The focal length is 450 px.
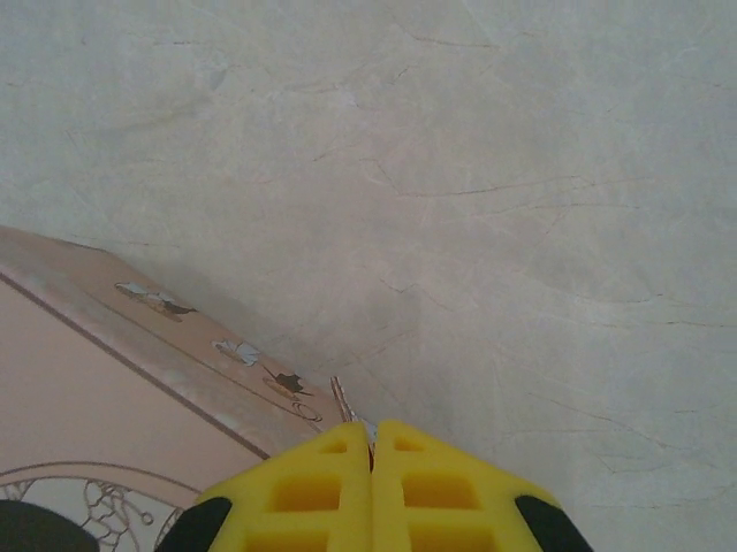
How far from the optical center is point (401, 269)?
18.5cm

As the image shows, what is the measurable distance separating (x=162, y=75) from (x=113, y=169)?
47mm

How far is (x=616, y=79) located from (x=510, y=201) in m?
0.069

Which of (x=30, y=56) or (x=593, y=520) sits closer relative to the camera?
(x=593, y=520)

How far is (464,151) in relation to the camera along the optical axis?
0.188 metres

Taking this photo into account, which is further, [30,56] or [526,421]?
[30,56]

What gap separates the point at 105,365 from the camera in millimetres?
95

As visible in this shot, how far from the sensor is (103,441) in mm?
94

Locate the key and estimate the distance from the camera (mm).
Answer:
[343,401], 175 mm

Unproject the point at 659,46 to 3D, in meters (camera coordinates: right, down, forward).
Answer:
(0.124, -0.097, 0.188)

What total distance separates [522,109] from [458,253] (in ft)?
0.219

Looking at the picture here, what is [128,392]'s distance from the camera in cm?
9.4

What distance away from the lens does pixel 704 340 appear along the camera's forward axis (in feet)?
0.581

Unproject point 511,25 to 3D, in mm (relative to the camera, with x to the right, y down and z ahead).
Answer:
(64, -108, 192)

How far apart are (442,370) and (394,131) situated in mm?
101

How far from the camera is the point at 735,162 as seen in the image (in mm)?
183

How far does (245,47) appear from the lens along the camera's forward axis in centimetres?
19.6
